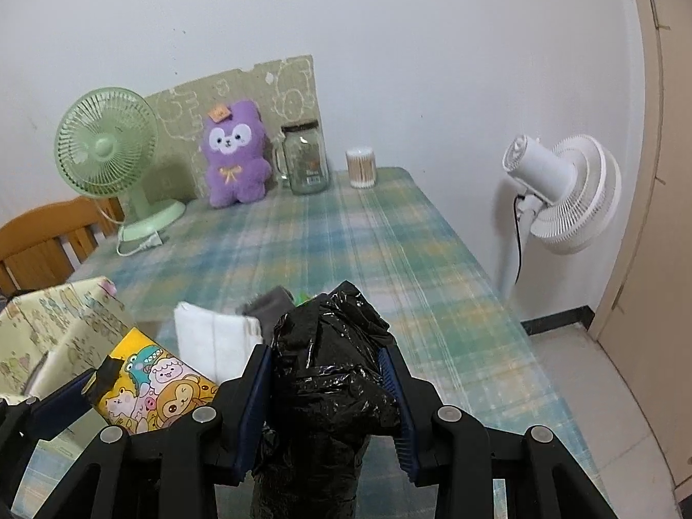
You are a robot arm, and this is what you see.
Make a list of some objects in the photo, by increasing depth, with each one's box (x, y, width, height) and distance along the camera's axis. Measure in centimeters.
- white cloth: [174, 302, 88, 83]; 22.7 cm
- green fan: [55, 87, 130, 154]; 42.8 cm
- white fan: [500, 135, 122, 164]; 49.6 cm
- cotton swab container: [346, 147, 30, 41]; 57.0 cm
- glass mason jar: [274, 119, 55, 75]; 57.2 cm
- purple plush toy: [201, 100, 71, 107]; 57.3 cm
- green patterned board: [143, 56, 177, 145]; 59.4 cm

